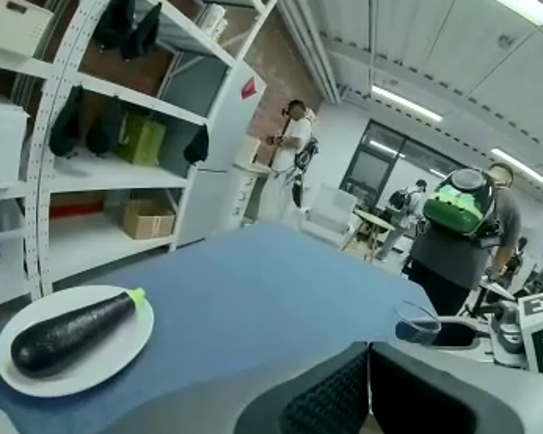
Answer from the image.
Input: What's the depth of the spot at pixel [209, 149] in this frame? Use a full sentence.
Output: In camera coordinates, the spot at pixel [209, 149] has a depth of 1.79 meters.
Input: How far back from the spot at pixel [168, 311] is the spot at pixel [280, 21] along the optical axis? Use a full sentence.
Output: The distance from the camera to the spot at pixel [280, 21] minus the distance to the spot at pixel [168, 311] comes out to 2.11 meters.
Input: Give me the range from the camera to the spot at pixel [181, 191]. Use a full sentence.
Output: Relative to the camera, the spot at pixel [181, 191] sits at a depth of 1.76 meters.
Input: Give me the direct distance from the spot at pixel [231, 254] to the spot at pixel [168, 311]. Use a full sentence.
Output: As the crow flies, the spot at pixel [231, 254] to the spot at pixel [168, 311] is 0.22 meters.
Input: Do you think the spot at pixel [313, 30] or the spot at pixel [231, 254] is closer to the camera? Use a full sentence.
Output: Looking at the spot at pixel [313, 30] and the spot at pixel [231, 254], the camera sits closer to the spot at pixel [231, 254].
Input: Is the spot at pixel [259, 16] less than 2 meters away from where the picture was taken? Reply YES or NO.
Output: YES.
